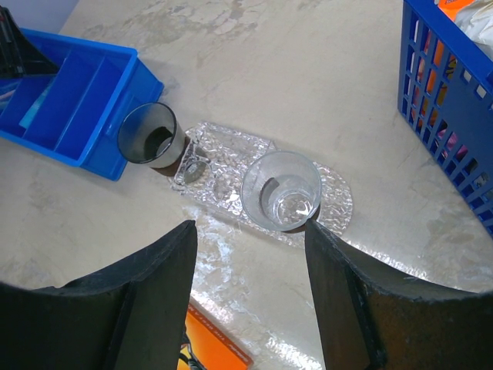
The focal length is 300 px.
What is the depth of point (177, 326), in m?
0.111
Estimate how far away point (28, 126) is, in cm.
49.6
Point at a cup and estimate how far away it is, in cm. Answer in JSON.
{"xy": [152, 140], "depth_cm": 42.6}
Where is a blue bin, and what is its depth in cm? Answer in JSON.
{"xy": [102, 81], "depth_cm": 49.8}
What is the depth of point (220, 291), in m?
0.404
